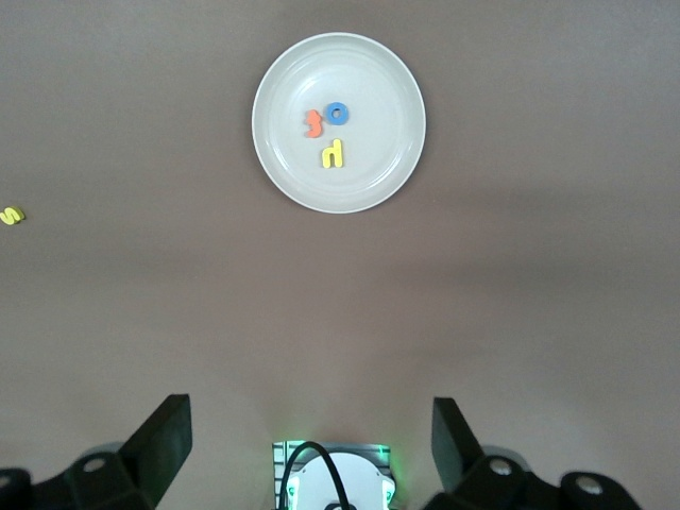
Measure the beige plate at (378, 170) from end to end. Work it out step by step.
Actual size ≈ 19.8 cm
Opposite edges: (338, 33), (338, 213)
Apparent size = 213 - 33 = 180 px
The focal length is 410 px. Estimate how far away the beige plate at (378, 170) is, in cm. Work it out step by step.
Distance = focal length * actual size / apparent size = 410 * 19.8 / 180 = 45.1 cm
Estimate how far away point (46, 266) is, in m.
0.563
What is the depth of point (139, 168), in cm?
51.1
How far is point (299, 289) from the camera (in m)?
0.571
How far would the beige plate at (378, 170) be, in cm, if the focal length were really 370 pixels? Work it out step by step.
Distance = focal length * actual size / apparent size = 370 * 19.8 / 180 = 40.7 cm
